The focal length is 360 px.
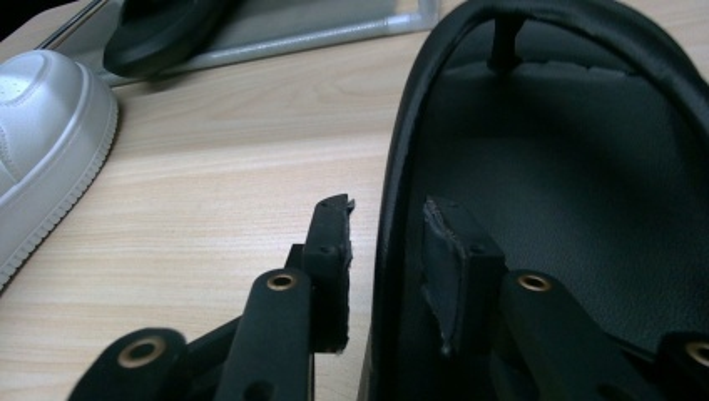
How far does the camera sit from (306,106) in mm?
231

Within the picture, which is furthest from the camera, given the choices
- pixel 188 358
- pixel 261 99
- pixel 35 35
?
pixel 35 35

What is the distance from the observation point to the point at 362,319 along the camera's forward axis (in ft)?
0.45

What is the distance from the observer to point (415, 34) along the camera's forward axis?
0.807 ft

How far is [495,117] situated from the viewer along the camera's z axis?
0.17m

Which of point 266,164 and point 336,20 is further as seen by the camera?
point 336,20

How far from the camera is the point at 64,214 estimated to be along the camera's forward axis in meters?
0.23

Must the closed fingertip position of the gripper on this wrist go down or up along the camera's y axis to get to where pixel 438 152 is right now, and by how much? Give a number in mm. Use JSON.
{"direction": "up", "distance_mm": 31}

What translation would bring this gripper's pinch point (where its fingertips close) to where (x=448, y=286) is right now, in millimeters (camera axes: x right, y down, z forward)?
(13, 11, -30)

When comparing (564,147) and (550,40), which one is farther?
(550,40)

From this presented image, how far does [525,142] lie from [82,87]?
0.30 meters

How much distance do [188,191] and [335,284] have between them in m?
0.17

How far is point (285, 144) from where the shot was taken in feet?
0.70

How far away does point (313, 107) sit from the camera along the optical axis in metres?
0.23

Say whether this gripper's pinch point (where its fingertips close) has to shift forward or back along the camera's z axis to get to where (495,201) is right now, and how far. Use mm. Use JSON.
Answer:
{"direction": "forward", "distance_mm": 26}

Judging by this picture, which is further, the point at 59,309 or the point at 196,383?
the point at 59,309

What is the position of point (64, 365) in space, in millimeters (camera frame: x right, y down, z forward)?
(-131, 74, 164)

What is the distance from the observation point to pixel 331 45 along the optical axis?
10.52 inches

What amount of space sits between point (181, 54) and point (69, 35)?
0.30 m

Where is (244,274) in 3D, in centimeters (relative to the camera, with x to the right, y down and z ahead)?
(-5.0, 3.4, 16.6)

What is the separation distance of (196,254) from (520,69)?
7.37 inches

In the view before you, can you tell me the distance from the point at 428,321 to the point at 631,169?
0.290ft

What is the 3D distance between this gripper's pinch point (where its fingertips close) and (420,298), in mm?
28

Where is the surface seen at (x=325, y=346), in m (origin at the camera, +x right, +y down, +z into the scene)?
(-0.006, 0.033, 0.083)

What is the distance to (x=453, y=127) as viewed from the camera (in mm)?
174

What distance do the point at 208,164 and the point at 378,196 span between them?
0.12 m

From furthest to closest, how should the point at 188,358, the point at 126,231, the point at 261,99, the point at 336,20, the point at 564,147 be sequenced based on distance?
the point at 336,20 > the point at 261,99 > the point at 126,231 > the point at 564,147 > the point at 188,358
